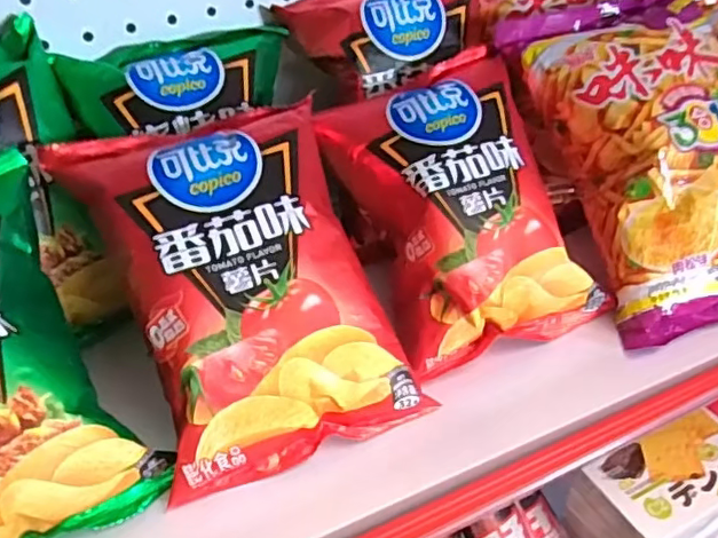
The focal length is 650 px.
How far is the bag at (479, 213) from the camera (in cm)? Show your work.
Endpoints: (429, 70), (545, 341)
Actual size ~ 17.2 cm
Apparent size = sqrt((545 - 429)**2 + (341 - 70)**2) = 295 px
Distance from the camera = focal length * actual size / apparent size = 650 * 17.2 / 295 = 37.9 cm
